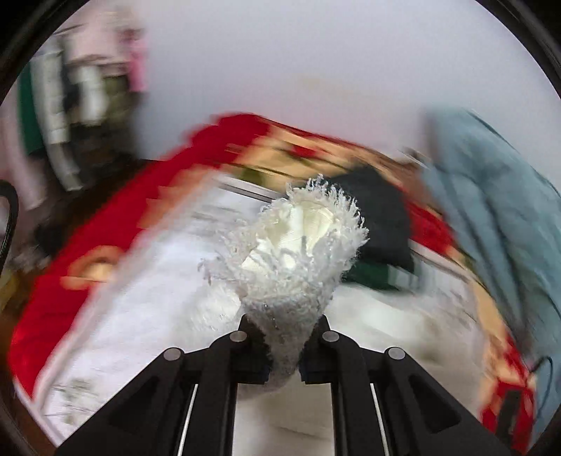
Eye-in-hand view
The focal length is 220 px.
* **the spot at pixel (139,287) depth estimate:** 34 cm.
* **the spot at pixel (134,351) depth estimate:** 26 cm.
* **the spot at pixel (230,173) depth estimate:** 62 cm.
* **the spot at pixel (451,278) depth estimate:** 45 cm.
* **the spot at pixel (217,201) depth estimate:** 53 cm.
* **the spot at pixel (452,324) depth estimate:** 36 cm.
